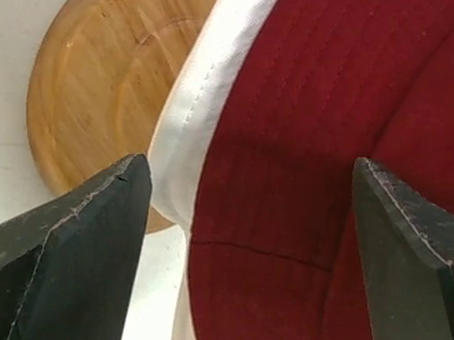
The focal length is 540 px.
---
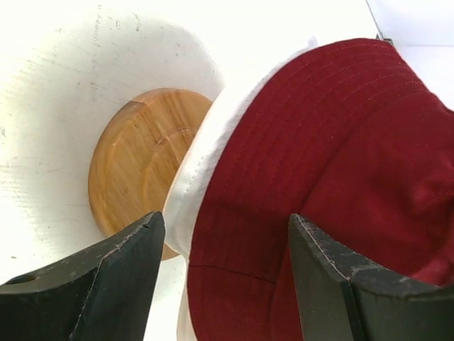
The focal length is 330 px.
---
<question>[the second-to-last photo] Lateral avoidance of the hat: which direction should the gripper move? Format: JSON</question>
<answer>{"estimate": "left"}</answer>
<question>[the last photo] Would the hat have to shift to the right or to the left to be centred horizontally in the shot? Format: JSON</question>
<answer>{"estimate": "left"}</answer>
